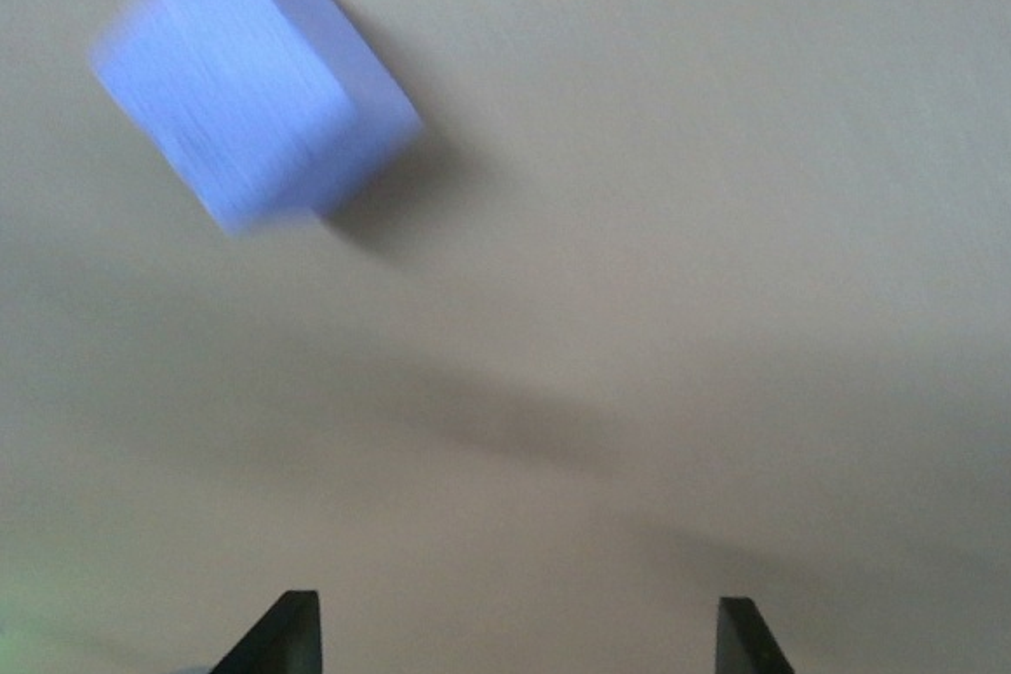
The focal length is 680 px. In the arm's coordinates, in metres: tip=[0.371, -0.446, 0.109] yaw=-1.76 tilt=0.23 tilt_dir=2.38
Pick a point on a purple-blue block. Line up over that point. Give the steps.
Purple-blue block: pixel (237, 63)
Going straight down, the gripper lands at: (572, 450)
Offset right in the image ~ -0.087 m
Offset up in the image ~ 0.139 m
Image right, in the arm's axes = (cos(yaw), sin(yaw)) = (cos(-1.76), sin(-1.76)) = (-0.188, -0.982)
Image up, in the arm's axes = (-sin(yaw), cos(yaw)) = (0.982, -0.188)
Move = offset right * image right + offset up * image up = -0.087 * (-0.188, -0.982) + 0.139 * (0.982, -0.188) = (0.153, 0.059) m
New position = tip + move = (0.371, -0.446) + (0.153, 0.059) = (0.524, -0.387) m
Distance to move = sqrt(0.153**2 + 0.059**2) = 0.164 m
Lined up to begin with (within 0.02 m)? 0.164 >= 0.02, so no
